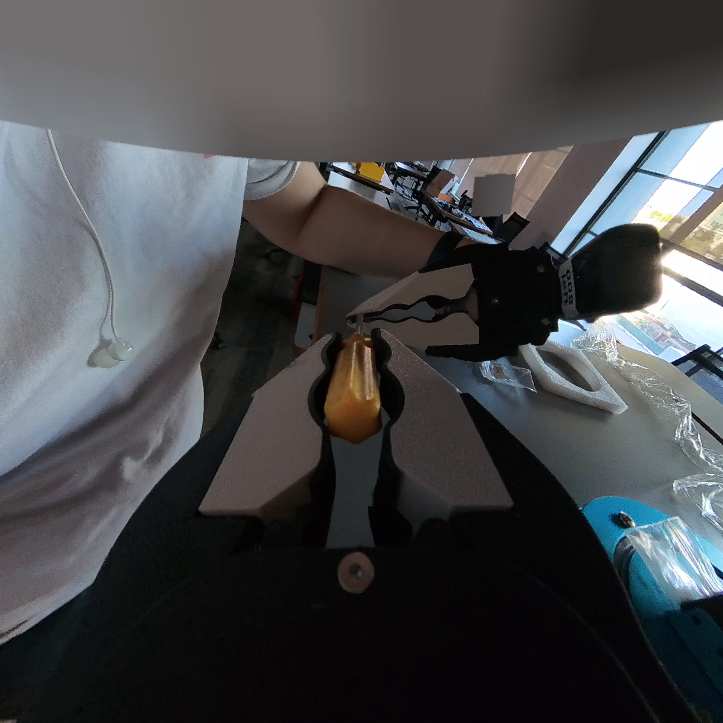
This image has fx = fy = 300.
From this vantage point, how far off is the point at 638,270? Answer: Measured from the camera, the point at 638,270 is 15.4 cm away.
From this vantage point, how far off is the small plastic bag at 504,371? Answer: Measured from the camera, the small plastic bag at 504,371 is 34.5 cm away.
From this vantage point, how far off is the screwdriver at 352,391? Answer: Measured from the camera, the screwdriver at 352,391 is 8.6 cm away.
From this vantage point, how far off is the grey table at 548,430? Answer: Measured from the camera, the grey table at 548,430 is 29.7 cm away.
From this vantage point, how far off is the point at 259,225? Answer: Measured from the camera, the point at 259,225 is 36.7 cm away.
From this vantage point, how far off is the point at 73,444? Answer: Measured from the camera, the point at 73,444 is 20.3 cm away.
